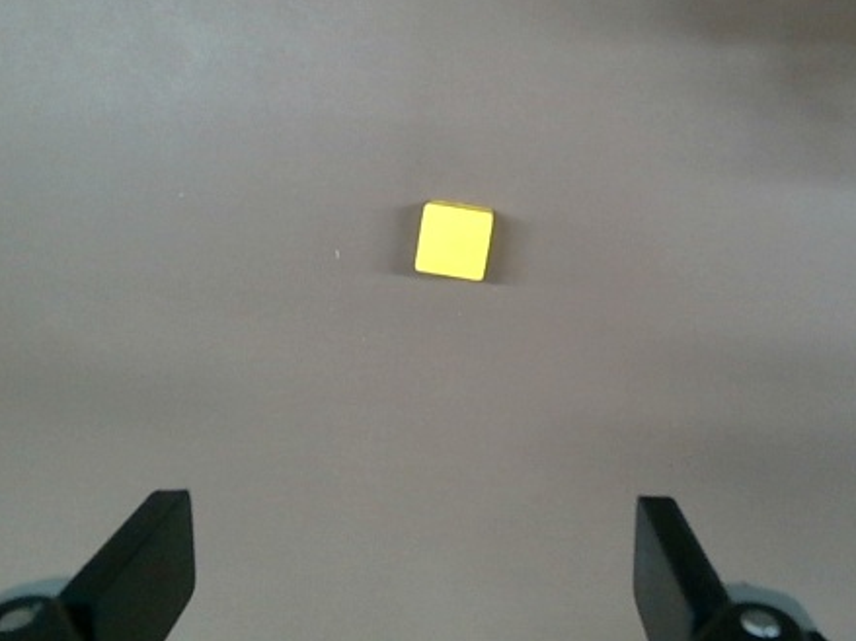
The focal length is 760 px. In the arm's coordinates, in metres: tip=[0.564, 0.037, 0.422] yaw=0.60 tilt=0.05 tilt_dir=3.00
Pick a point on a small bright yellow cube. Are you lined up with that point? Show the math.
Small bright yellow cube: at (455, 236)
Spot straight below the gripper: (471, 281)
Offset right in the picture ≈ -0.011 m
Offset up in the picture ≈ 0.033 m
Picture right, in the arm's axes = (cos(yaw), sin(yaw)) = (cos(0.60), sin(0.60)) = (0.825, 0.565)
Picture up, in the arm's axes = (-sin(yaw), cos(yaw)) = (-0.565, 0.825)
Move = offset right × picture right + offset up × picture up = -0.011 × (0.825, 0.565) + 0.033 × (-0.565, 0.825) = (-0.028, 0.021) m
New position = tip + move = (0.564, 0.037) + (-0.028, 0.021) = (0.536, 0.058) m
Distance to move = √((-0.028)² + 0.021²) = 0.035 m
Lined up (within 0.02 m)? 0.035 ≥ 0.02, so no
